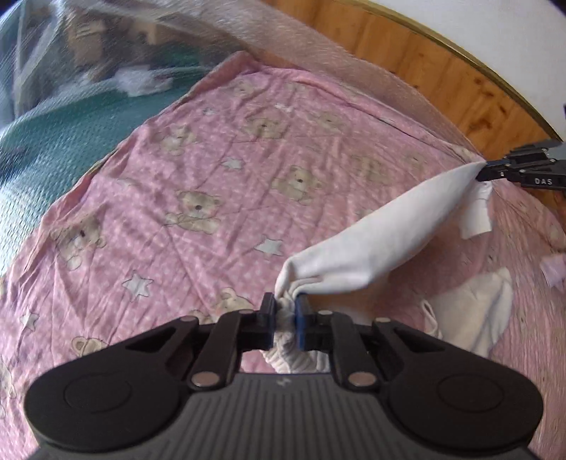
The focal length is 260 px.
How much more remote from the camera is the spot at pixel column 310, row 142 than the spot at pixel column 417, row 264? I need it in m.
about 0.081 m

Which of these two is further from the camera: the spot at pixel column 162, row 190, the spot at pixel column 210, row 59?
the spot at pixel column 210, row 59

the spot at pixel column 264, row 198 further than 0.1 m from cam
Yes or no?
yes

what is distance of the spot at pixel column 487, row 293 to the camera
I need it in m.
about 0.281 m

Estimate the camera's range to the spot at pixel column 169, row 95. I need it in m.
about 0.399 m

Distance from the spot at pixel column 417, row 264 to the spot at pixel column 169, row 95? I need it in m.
about 0.491 m

